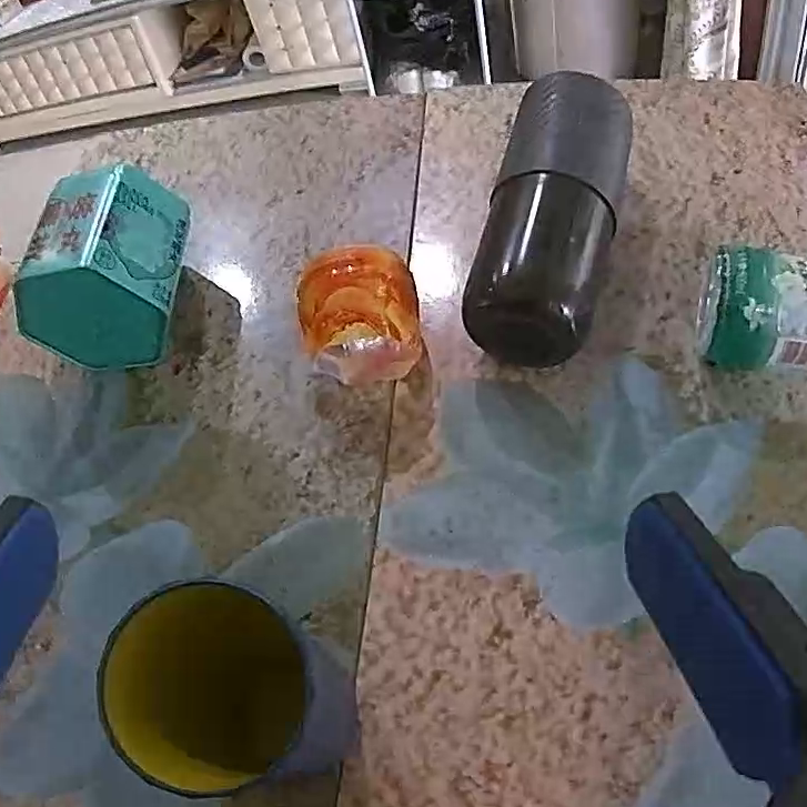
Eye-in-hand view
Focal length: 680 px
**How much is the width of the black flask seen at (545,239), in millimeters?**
About 70 mm.

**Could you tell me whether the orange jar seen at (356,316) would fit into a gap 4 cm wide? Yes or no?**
no

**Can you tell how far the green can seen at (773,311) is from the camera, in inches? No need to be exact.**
Looks like 11 in.

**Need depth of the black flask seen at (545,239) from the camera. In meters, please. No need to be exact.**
Estimated at 0.33 m.

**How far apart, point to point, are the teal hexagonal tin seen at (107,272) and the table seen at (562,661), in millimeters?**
Around 306 mm, point to point.

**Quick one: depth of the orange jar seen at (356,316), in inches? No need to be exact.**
Depth: 14 in.

